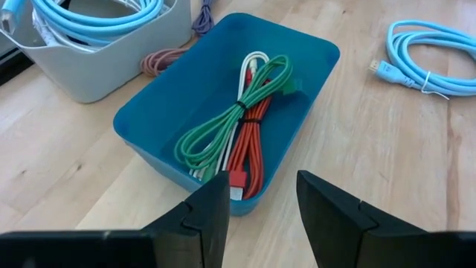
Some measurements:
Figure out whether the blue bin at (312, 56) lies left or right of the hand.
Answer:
right
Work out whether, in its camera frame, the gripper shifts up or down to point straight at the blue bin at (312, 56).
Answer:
up
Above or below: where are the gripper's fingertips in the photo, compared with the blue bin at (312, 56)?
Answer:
below
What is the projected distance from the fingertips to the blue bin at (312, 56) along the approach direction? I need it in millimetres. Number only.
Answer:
171
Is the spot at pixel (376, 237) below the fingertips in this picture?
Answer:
yes
